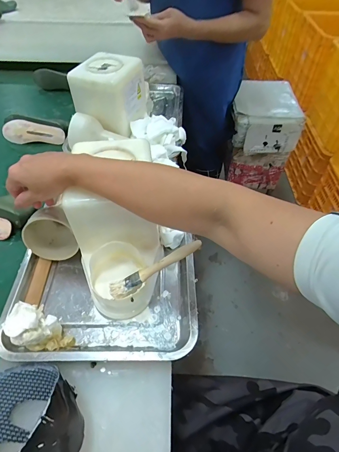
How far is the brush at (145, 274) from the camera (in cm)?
40.0
